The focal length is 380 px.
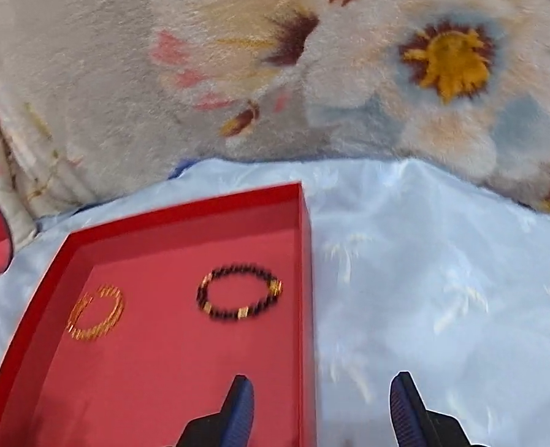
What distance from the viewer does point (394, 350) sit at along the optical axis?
0.225 m

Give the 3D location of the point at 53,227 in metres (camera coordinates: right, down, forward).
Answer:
(-0.323, -0.008, 0.486)

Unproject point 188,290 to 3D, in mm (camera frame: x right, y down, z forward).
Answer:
(-73, 55, 310)

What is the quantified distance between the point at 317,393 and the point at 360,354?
1.53 inches

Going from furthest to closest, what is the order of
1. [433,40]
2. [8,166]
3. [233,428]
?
1. [8,166]
2. [433,40]
3. [233,428]

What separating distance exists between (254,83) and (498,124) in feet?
0.680

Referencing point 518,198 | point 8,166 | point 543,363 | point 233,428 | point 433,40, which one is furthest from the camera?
point 8,166

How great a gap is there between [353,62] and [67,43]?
299 millimetres

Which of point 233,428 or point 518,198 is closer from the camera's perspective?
point 233,428

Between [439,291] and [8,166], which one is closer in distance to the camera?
[439,291]

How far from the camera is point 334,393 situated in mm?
217

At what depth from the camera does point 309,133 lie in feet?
1.132

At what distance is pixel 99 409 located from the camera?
0.236 m

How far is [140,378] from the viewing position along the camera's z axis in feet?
0.824

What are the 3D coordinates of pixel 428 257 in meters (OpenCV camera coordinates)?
(0.110, 0.022, 0.257)

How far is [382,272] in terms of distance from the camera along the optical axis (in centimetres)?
26.7

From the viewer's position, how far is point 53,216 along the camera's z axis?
0.518 metres

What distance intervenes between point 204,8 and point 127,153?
21.5 centimetres

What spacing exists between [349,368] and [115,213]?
34.4 cm

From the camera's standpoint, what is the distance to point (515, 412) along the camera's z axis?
167 millimetres

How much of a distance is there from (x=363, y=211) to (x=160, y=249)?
0.193 meters

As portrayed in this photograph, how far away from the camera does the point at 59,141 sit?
0.443 meters

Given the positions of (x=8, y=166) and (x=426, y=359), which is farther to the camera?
(x=8, y=166)
